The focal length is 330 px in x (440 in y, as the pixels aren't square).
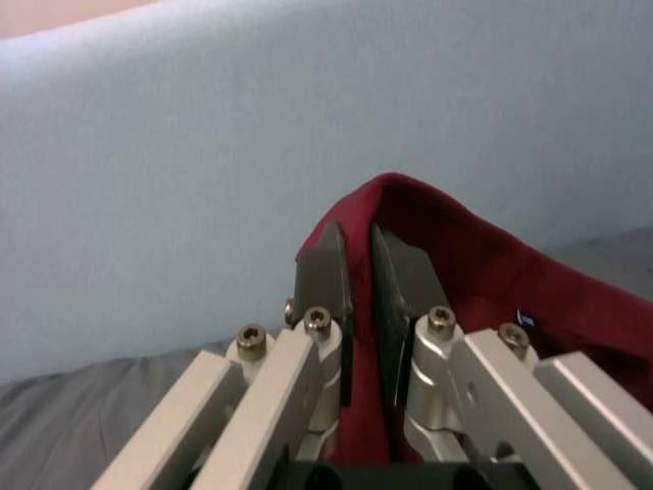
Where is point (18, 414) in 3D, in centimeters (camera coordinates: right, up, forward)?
(-43.9, -18.1, 47.4)

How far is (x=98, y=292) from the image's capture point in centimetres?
52.3

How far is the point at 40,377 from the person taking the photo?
0.554 meters

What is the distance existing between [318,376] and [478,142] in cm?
48.7

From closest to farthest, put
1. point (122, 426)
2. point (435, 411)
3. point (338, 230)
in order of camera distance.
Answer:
point (435, 411)
point (338, 230)
point (122, 426)

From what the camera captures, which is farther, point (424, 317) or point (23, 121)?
point (23, 121)

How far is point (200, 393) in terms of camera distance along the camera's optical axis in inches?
2.78

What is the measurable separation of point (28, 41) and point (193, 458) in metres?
0.564

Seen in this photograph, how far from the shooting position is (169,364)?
0.511m

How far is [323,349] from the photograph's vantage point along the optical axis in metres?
0.087

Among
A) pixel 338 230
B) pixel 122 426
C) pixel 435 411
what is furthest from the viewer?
pixel 122 426

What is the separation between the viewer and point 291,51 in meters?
0.436

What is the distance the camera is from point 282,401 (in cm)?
6.7

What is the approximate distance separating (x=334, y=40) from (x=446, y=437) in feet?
1.385

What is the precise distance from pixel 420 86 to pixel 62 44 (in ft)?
1.573

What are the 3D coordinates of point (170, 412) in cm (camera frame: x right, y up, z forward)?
(-3.1, -2.5, 6.7)

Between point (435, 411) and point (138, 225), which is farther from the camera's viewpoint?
point (138, 225)

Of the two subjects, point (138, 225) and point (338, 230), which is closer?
point (338, 230)

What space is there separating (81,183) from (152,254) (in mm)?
120

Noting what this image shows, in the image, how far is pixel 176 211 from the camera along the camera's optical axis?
0.491 metres

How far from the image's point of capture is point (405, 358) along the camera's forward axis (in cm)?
9.6

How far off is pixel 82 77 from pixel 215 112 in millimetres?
174

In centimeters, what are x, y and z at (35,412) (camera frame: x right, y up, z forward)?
(-41.3, -17.8, 47.1)
